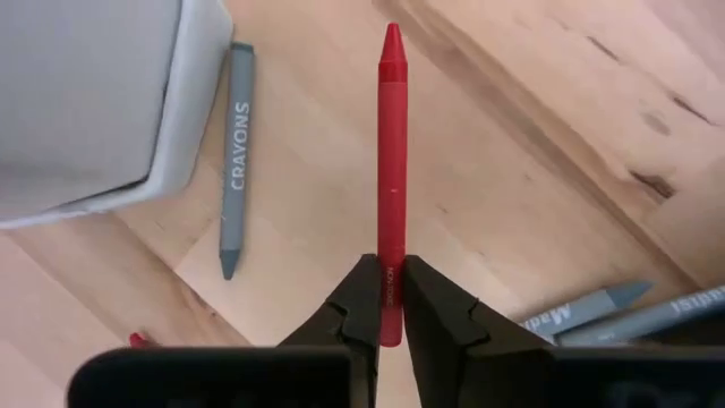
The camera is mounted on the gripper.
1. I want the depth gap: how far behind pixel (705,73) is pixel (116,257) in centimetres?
4.4cm.
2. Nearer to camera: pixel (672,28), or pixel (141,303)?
Pixel (672,28).
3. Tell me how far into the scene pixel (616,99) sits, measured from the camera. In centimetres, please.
11.4cm.
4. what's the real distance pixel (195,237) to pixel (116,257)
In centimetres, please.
3.9cm.
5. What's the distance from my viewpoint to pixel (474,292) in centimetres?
13.1cm.
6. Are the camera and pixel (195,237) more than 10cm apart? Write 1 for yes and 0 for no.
1
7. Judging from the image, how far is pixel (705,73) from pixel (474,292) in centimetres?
9.7cm.
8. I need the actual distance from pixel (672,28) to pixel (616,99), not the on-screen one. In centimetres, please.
2.4cm.
